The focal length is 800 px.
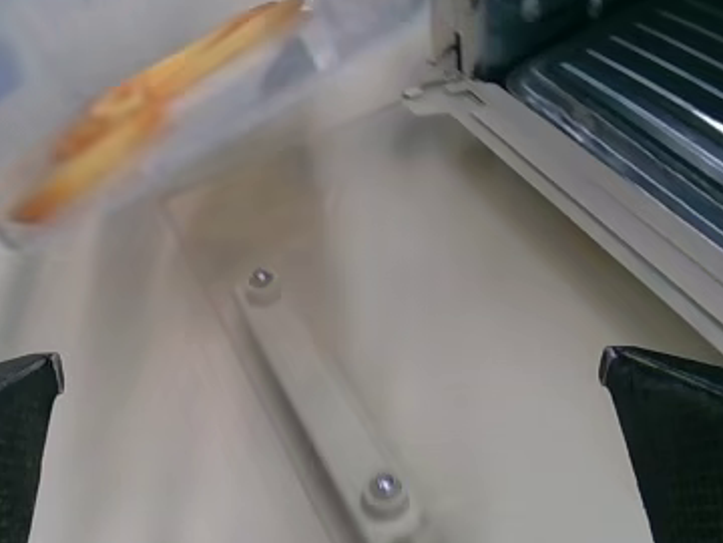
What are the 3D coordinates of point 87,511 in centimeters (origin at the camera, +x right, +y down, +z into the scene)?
(-9.3, 8.1, 25.9)

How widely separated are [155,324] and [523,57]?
203 millimetres

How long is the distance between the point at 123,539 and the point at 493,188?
0.208 meters

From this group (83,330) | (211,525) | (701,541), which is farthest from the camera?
(83,330)

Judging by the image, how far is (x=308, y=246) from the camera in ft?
1.116

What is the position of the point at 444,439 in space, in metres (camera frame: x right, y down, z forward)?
(0.027, 0.054, 0.258)

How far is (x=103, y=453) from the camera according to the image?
27.6cm

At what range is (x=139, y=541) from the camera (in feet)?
0.813

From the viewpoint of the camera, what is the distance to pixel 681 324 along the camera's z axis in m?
0.278

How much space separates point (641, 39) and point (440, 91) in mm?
88

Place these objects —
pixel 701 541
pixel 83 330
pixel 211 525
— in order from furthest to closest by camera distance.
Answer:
pixel 83 330 → pixel 211 525 → pixel 701 541

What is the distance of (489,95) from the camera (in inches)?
13.83

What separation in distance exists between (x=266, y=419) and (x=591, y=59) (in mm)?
208

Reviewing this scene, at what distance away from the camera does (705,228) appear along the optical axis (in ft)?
0.908

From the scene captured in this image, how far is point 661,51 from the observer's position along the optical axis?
34.7 centimetres

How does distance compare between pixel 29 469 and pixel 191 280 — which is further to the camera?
pixel 191 280

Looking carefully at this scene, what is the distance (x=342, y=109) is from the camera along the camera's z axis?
0.416m

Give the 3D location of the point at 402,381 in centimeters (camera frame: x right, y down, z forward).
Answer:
(1.4, 3.8, 27.9)

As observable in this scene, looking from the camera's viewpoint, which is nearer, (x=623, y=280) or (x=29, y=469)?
(x=29, y=469)

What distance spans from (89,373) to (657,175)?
0.749 ft

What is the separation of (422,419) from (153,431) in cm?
9.6

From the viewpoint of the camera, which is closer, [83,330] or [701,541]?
[701,541]

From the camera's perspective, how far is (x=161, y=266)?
0.347 metres
